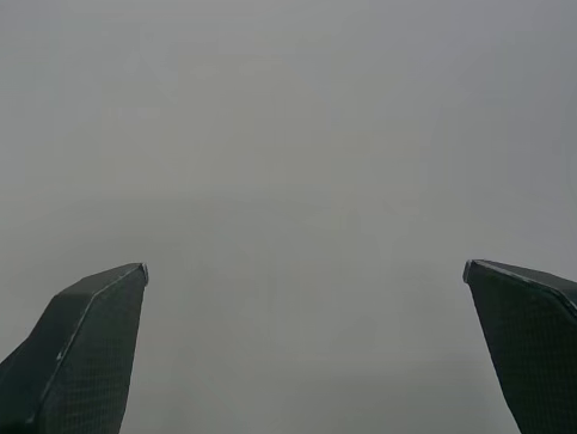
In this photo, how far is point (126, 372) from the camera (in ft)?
0.27

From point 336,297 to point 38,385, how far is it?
88 millimetres

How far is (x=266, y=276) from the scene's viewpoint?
0.455 feet

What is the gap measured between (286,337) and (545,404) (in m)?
0.06

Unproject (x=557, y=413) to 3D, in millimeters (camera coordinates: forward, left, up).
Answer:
(73, -41, -30)

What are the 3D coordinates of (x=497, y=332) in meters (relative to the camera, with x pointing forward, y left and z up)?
(0.090, -0.039, -0.022)

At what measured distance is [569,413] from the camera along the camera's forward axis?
0.230 feet

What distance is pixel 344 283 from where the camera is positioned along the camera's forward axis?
134 mm

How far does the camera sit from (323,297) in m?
0.13

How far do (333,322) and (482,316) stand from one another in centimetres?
4.1

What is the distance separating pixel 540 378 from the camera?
0.251 feet

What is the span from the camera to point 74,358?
6.1cm

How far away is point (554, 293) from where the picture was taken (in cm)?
7.5

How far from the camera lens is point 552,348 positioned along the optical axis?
74 mm

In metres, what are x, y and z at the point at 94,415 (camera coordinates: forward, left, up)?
(0.066, 0.028, -0.029)
